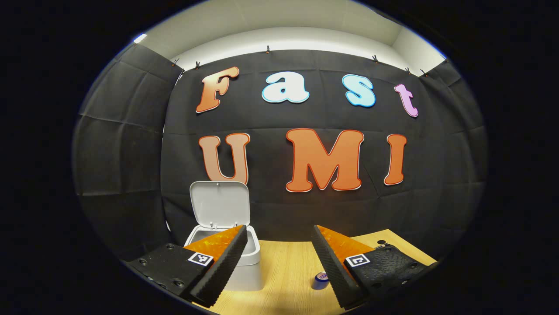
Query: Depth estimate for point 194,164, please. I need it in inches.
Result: 29.2 inches.
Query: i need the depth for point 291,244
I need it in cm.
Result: 67.3 centimeters.
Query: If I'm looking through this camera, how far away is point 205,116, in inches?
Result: 28.8 inches.
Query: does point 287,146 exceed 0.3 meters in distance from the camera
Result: Yes.
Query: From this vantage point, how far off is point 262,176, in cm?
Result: 68.8 centimeters.
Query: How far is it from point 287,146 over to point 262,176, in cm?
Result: 20.5 centimeters.
